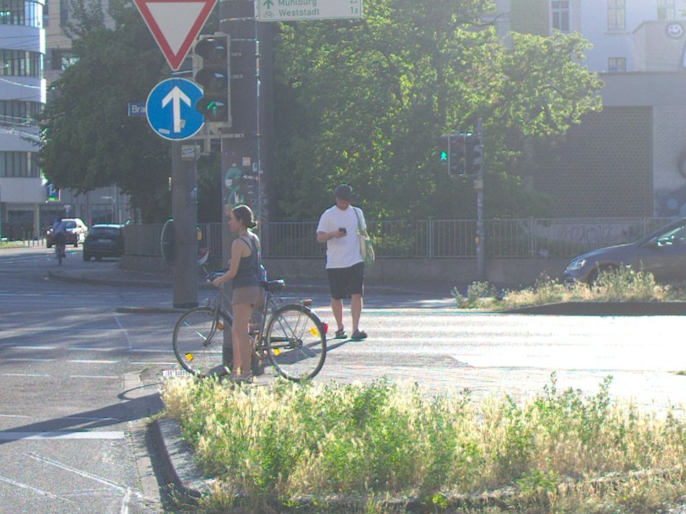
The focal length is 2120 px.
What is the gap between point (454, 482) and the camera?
1071 cm

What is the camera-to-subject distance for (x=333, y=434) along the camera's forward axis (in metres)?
12.0

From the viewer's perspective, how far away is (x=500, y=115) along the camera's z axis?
1864 inches

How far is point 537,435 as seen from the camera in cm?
1160

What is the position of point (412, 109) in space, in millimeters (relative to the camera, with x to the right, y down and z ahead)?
(1552, -3267, 47508)

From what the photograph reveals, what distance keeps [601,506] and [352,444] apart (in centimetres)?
128

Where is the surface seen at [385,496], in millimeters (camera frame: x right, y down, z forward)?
(202, 1144, 10213)

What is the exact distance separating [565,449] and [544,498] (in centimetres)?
115

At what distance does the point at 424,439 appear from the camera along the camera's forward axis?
11119mm

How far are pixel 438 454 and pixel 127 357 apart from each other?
11390 mm

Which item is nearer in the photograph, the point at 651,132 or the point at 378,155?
the point at 378,155

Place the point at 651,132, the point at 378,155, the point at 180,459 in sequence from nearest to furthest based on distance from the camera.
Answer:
the point at 180,459
the point at 378,155
the point at 651,132

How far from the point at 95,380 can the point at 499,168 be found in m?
28.1

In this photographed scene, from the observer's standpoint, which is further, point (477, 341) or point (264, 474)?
point (477, 341)

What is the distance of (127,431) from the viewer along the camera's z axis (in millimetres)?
14690

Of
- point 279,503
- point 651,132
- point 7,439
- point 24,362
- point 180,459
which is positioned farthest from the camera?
point 651,132

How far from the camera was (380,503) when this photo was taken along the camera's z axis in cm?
1021

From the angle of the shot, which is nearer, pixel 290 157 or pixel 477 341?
pixel 477 341

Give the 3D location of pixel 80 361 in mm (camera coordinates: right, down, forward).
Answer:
(-2649, 1055, 21395)

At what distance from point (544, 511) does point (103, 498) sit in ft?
7.54

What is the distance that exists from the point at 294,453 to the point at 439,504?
87 centimetres

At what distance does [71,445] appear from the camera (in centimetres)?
1380

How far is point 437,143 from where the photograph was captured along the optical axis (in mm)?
46093
